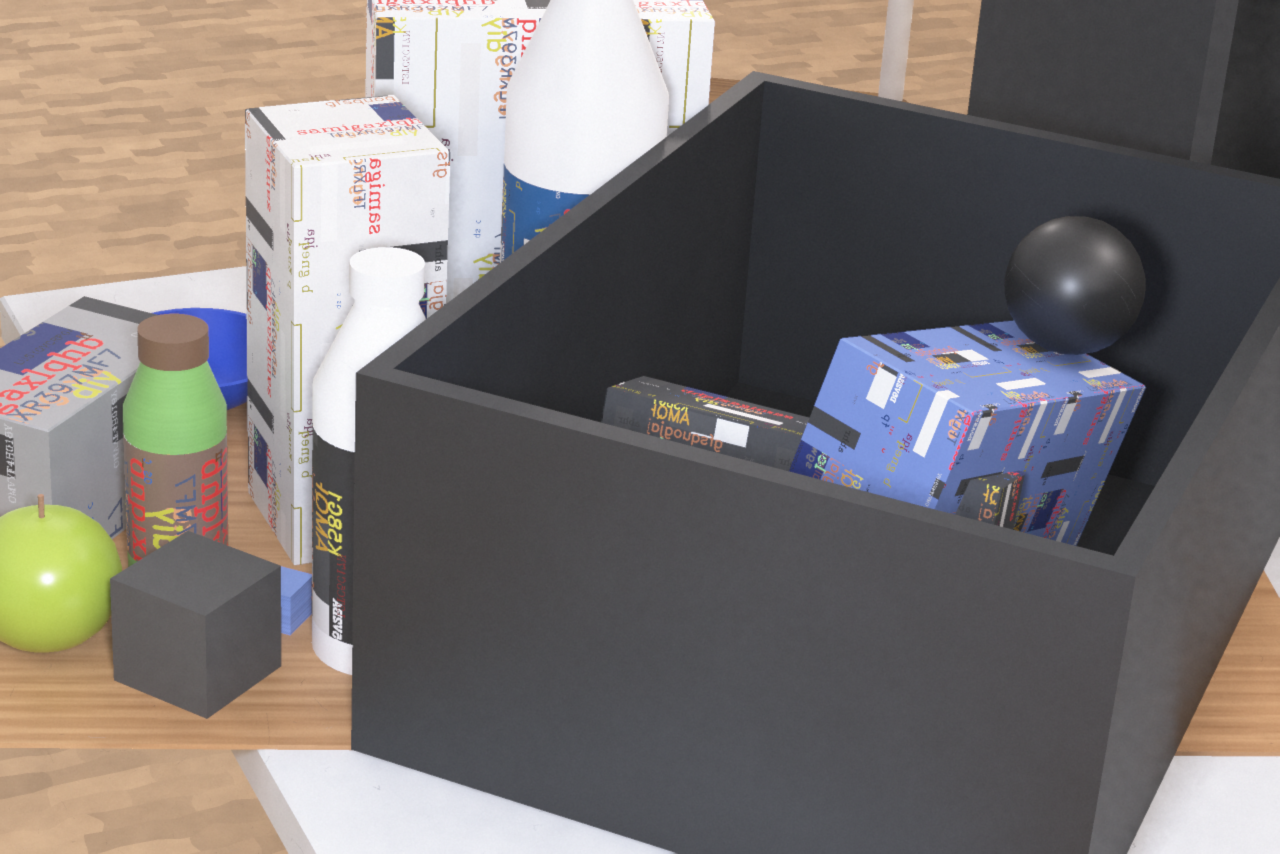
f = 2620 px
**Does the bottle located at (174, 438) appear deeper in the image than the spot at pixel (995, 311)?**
no

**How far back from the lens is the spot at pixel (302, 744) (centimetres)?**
106.0

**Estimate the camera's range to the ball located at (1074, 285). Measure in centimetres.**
113.2

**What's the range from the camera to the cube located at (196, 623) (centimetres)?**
105.4

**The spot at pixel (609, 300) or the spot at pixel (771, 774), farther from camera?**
spot at pixel (609, 300)

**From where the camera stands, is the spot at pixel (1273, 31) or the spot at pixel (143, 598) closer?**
spot at pixel (143, 598)

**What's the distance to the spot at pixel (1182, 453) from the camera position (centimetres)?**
96.3

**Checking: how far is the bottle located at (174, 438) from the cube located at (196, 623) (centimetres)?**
9.9

